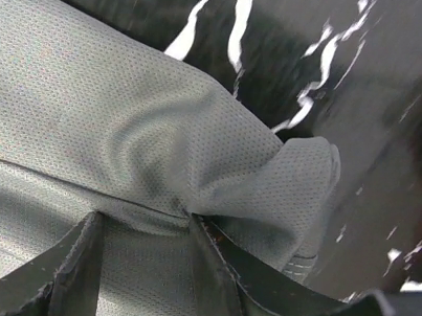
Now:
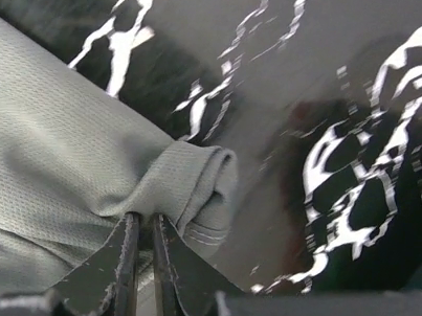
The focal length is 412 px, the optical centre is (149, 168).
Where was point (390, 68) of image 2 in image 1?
out of view
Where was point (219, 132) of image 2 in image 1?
[351, 78]
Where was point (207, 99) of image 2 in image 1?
[340, 42]
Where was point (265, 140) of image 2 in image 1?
[407, 86]
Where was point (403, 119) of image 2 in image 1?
out of view
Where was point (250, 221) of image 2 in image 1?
[388, 178]
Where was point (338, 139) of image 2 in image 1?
out of view
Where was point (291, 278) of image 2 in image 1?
out of view
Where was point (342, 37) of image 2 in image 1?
out of view
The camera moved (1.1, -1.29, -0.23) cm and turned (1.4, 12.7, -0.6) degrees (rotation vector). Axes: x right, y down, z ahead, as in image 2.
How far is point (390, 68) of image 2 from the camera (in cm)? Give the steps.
In image 1: out of view, so can't triangulate
Depth by eye: about 15.6 cm
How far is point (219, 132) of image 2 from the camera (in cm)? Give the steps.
In image 1: (351, 78)
Lens distortion: small
Corrected for the turn = (351, 78) rotated by (-1.4, -12.7, 0.6) degrees = (247, 97)
Disparity in y = 97 - 132 = -35 px
Pixels from centre = 97 - 168 = -71 px
Depth = (focal length * move down - pixels from centre * move ahead) / disparity = (412 * (-1.29) - (-71) * (-0.23)) / (-35) = (-531.48 - 16.33) / (-35) = -547.81 / (-35) = 15.7 cm
